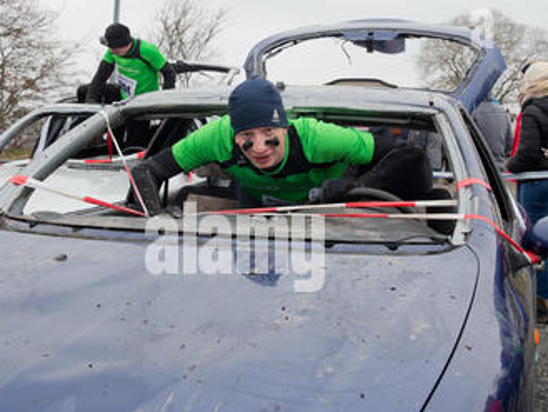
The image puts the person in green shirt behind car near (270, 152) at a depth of 3.21 m.
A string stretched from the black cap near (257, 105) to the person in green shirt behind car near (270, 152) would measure 0.21 m.
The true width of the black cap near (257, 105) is 0.18 m.
